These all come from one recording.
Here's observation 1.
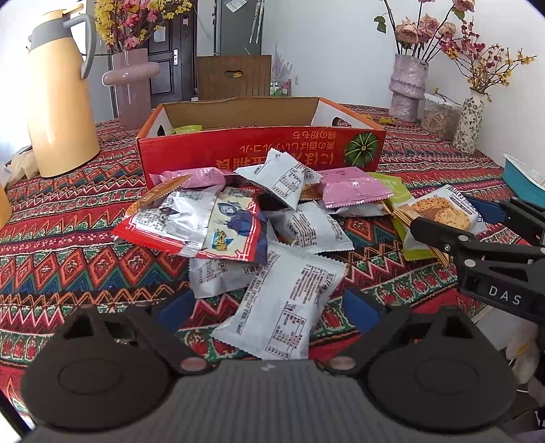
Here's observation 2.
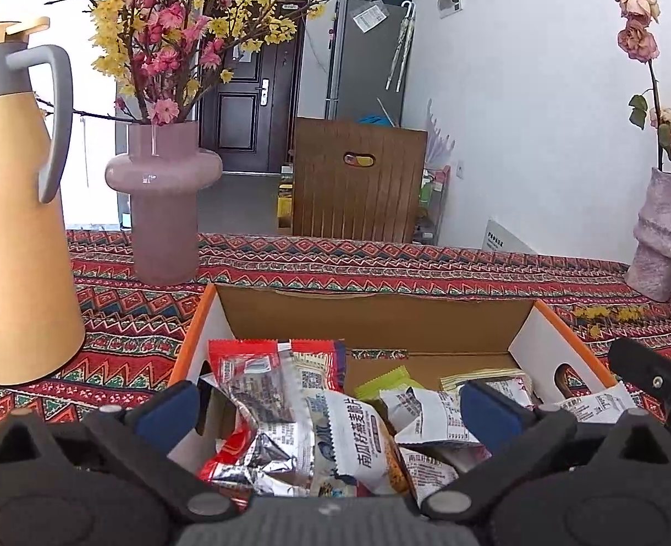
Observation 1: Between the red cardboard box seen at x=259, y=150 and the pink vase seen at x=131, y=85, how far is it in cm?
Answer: About 42.8 cm apart.
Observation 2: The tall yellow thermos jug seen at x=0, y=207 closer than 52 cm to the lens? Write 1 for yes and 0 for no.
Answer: 1
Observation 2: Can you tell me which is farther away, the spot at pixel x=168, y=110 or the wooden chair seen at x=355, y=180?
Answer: The wooden chair seen at x=355, y=180, I'd say.
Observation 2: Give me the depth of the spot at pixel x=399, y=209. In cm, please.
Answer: Its depth is about 122.4 cm.
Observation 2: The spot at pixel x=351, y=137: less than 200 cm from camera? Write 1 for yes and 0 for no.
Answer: 1
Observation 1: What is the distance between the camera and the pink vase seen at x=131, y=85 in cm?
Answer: I'd estimate 46.2 cm.
